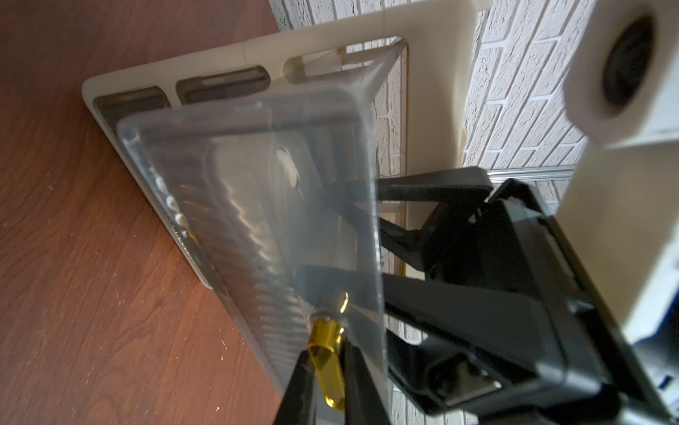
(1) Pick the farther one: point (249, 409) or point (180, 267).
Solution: Point (249, 409) is further.
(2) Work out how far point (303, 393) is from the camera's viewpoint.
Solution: It's 7.0 centimeters away.
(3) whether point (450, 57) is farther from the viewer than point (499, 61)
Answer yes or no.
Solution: no
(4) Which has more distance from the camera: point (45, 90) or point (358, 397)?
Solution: Point (45, 90) lies farther out.
